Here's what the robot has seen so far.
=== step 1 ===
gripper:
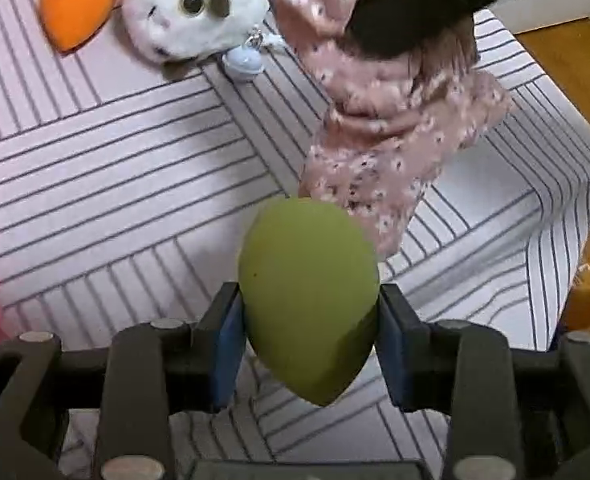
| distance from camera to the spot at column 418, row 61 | 0.158 metres. |
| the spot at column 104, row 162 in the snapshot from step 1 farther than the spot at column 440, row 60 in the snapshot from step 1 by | 0.096 metres. |
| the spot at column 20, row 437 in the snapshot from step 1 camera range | 0.068 metres. |
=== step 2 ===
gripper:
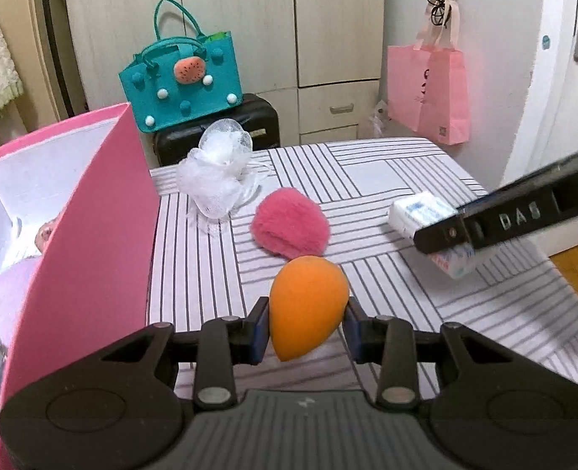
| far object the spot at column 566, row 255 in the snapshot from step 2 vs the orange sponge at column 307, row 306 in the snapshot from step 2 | The spot at column 566, row 255 in the snapshot from step 2. |
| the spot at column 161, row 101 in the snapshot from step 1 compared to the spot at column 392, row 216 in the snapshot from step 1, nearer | The spot at column 392, row 216 in the snapshot from step 1. |
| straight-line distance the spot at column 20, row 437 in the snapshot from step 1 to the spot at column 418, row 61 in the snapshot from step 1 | 0.136 metres. |
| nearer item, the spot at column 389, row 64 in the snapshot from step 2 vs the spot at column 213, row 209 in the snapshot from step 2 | The spot at column 213, row 209 in the snapshot from step 2. |
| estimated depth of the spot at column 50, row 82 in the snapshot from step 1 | 0.264 metres. |
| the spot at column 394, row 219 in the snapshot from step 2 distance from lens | 0.229 metres. |
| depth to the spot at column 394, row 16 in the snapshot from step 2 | 0.883 metres. |
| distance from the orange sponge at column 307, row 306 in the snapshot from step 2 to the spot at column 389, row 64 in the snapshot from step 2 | 0.992 metres. |
